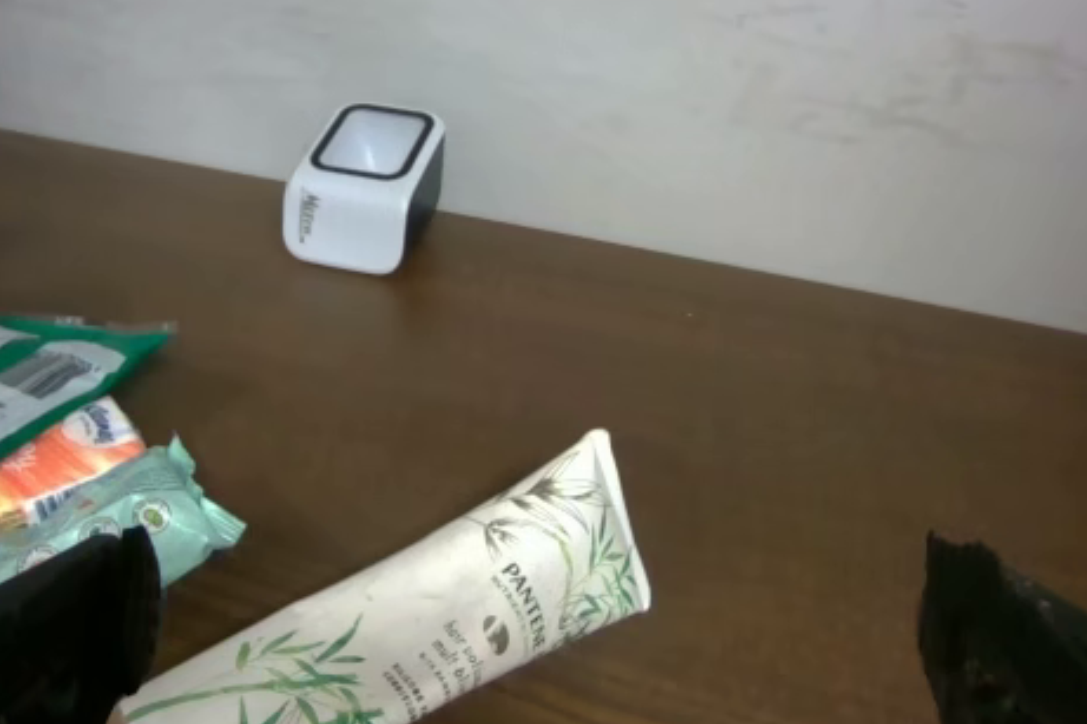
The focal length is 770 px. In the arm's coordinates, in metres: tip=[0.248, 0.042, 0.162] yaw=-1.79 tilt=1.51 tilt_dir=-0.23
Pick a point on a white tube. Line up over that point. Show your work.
White tube: at (522, 576)
Where the gripper would land: below the image
Gap right in the image ≈ 0.010 m
Gap up in the image ≈ 0.119 m
Image right, in the arm's axes = (cos(yaw), sin(yaw)) = (cos(-1.79), sin(-1.79)) = (-0.217, -0.976)
Image up, in the arm's axes = (-sin(yaw), cos(yaw)) = (0.976, -0.217)
Move = gap right × image right + gap up × image up = 0.010 × (-0.217, -0.976) + 0.119 × (0.976, -0.217) = (0.114, -0.036) m
New position = tip + move = (0.248, 0.042) + (0.114, -0.036) = (0.362, 0.006) m
Distance to move = √(0.114² + (-0.036)²) = 0.120 m
Lined up before moving (within 0.02 m)? 0.120 ≥ 0.02, so no
